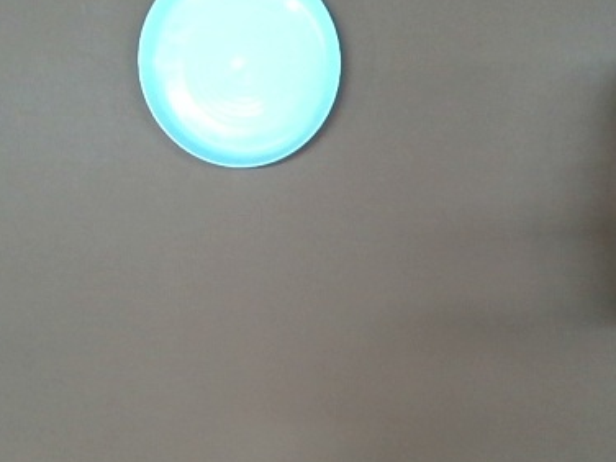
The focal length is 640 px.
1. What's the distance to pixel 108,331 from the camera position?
25.5 inches.
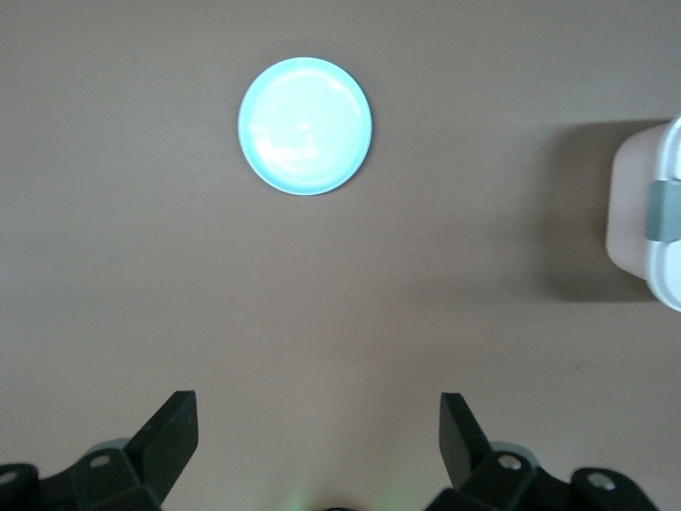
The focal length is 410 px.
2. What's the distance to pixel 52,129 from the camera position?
24.0 inches.
